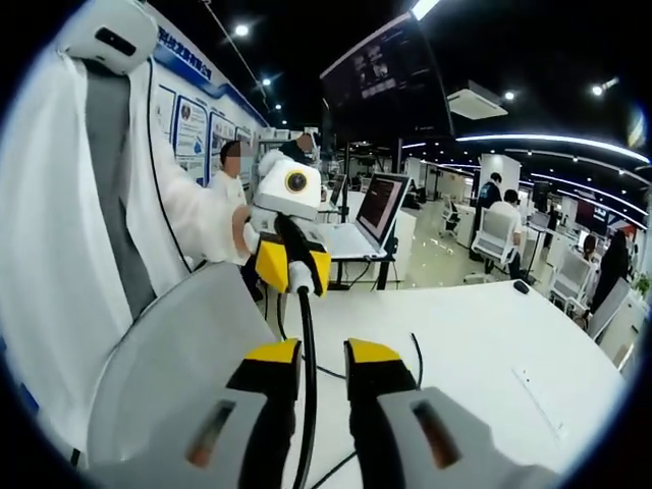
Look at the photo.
Query: How far back from the lens is the gland near (301,278)?
Result: approx. 16.2cm
Query: Is pixel (149,227) more remote from the camera than pixel (466,104)? Write 1 for yes and 0 for no.
Result: 0
Query: In this picture, how far from the camera is pixel (421,91)?
Result: approx. 38.8cm
